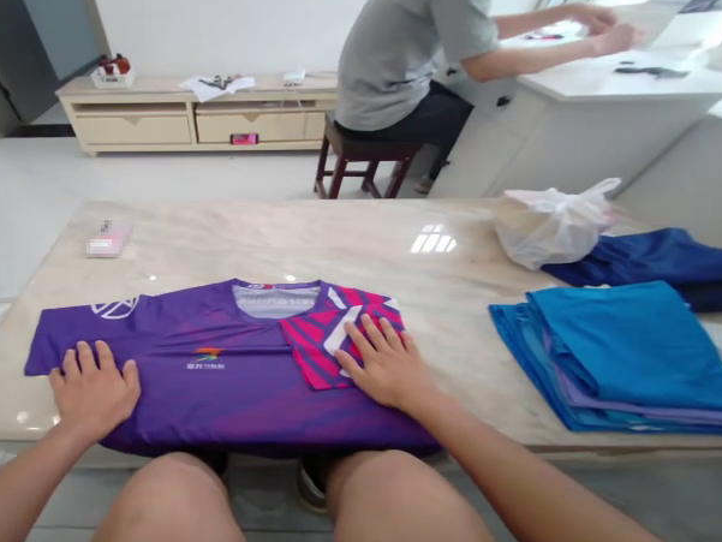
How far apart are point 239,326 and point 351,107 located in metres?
1.045

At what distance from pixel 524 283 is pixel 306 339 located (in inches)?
17.74

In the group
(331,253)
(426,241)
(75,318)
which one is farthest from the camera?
(426,241)

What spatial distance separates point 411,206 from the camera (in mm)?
1025

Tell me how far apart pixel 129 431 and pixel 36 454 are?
17.0 centimetres

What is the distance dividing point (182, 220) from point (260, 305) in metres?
0.368

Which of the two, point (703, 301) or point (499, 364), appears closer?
point (499, 364)

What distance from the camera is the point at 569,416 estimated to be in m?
0.598

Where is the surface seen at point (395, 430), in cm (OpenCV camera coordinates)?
(3.8, 27.7, 53.2)

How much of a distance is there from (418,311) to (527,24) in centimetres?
108.1

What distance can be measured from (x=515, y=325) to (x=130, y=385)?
60.2 centimetres

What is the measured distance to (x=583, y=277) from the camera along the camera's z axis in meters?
0.830

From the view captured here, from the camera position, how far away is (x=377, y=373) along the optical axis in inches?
21.55

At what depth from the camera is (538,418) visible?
1.957 feet

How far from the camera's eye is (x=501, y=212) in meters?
0.838

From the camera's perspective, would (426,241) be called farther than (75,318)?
Yes

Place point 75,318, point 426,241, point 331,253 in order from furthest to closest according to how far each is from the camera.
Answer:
point 426,241, point 331,253, point 75,318

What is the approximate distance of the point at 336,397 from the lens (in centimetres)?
53.9

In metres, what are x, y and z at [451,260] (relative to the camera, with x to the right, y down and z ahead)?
(0.168, -0.030, 0.857)

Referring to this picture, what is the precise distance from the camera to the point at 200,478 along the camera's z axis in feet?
0.948

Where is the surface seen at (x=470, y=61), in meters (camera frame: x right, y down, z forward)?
(0.246, -0.678, 1.027)

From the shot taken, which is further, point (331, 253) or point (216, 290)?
point (331, 253)

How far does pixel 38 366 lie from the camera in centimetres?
44.8
